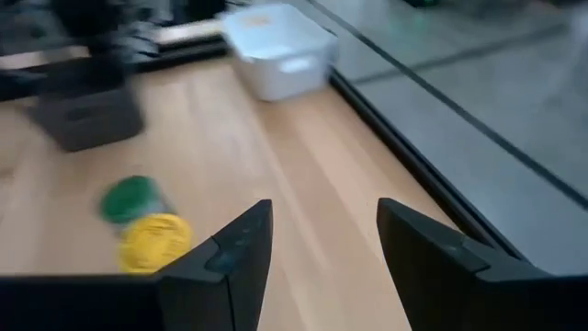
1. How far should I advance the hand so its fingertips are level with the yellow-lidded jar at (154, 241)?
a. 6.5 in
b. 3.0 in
b
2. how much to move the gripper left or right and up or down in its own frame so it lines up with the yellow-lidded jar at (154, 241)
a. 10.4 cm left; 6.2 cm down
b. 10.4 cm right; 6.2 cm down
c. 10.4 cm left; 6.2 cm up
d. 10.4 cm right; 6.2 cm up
a
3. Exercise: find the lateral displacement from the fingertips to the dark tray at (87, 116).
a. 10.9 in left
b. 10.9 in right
a
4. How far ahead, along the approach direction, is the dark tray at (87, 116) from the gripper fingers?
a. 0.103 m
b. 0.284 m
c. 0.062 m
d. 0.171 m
b
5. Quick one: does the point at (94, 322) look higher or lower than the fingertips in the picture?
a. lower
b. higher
a
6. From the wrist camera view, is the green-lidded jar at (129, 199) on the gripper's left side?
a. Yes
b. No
a
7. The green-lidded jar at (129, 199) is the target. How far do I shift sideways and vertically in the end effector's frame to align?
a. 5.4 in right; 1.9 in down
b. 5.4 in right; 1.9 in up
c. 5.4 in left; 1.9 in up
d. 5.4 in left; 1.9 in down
d
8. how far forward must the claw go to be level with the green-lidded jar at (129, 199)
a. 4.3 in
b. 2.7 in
a
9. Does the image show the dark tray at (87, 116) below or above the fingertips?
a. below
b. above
b
